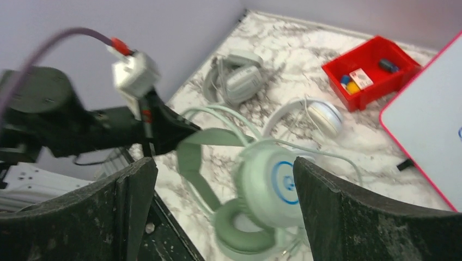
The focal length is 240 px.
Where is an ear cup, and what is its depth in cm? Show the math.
Pixel: (328, 119)
Edges: (315, 102), (339, 133)
Apparent size = sqrt((339 - 315)^2 + (133 - 102)^2) = 39 px
Physical size: about 8.4 cm
Depth = focal length * physical size / apparent size = 240 * 8.4 / 39 = 51.7 cm
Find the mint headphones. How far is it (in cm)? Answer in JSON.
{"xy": [265, 202], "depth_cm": 24.9}
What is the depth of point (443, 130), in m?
0.39
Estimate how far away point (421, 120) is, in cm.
42.5
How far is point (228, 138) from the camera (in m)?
0.31
